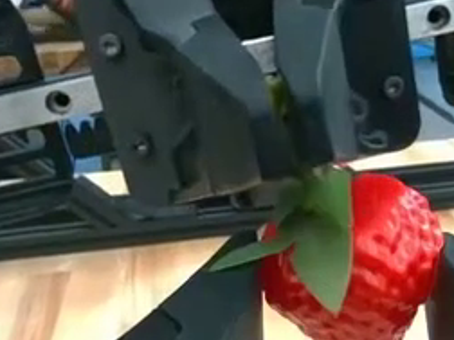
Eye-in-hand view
Would you mind estimating how wide the red toy strawberry is? Round it.
Answer:
Around 1 in
Depth estimate for the red toy strawberry, please. Round it.
Answer:
Around 3 in
